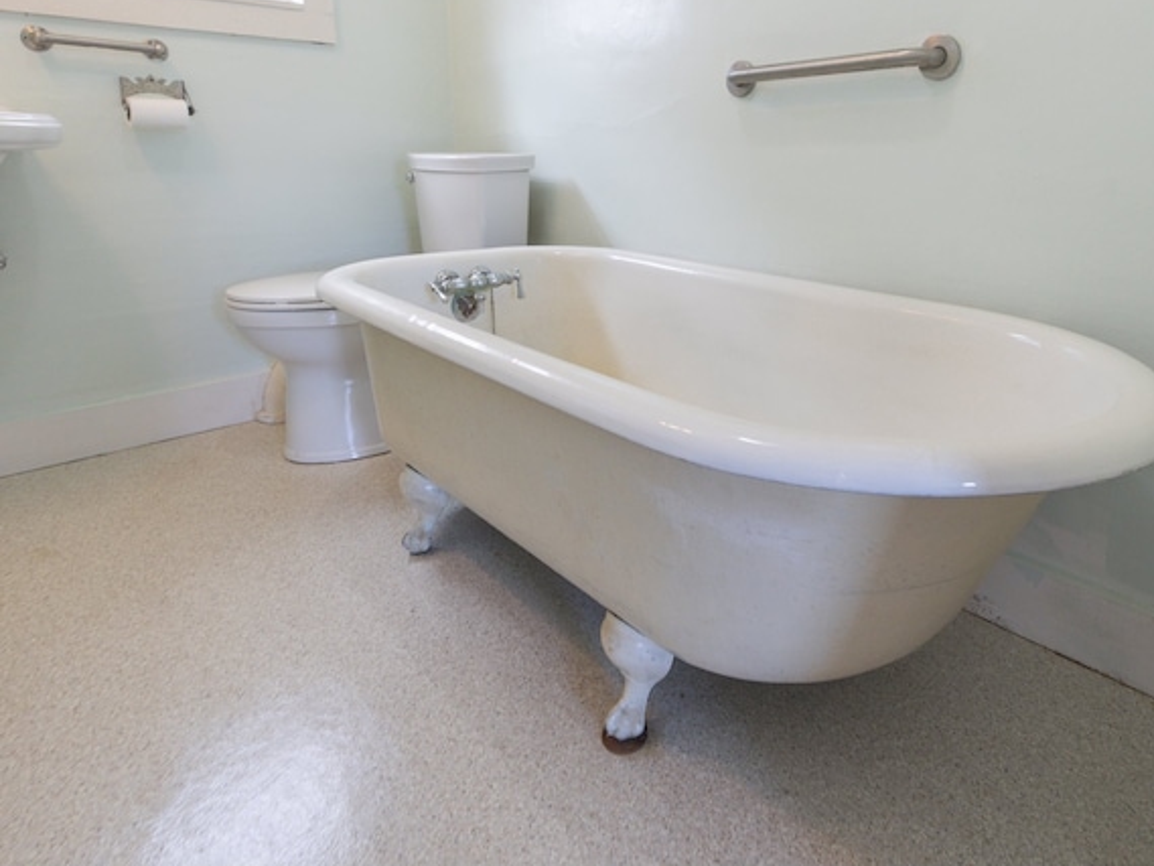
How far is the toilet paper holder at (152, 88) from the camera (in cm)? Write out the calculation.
Endpoints: (120, 97), (189, 94)
Physical size ~ 17.1 cm
Apparent size = sqrt((189 - 120)**2 + (97 - 94)**2) = 69 px
Focal length ~ 770 px
Distance = focal length * physical size / apparent size = 770 * 17.1 / 69 = 190.8 cm
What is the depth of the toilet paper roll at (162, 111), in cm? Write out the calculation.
Endpoints: (127, 111), (189, 111)
Physical size ~ 14.9 cm
Apparent size = 189 - 127 = 62 px
Distance = focal length * physical size / apparent size = 770 * 14.9 / 62 = 185.0 cm
